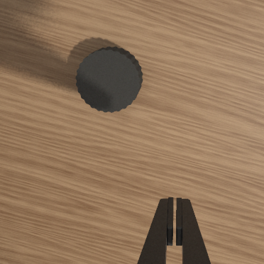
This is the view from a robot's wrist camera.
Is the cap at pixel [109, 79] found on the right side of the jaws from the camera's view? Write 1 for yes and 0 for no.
0

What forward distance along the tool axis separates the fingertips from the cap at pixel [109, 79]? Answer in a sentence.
Only counting the approach direction, the cap at pixel [109, 79] is forward of the fingertip plane by 6.4 centimetres.

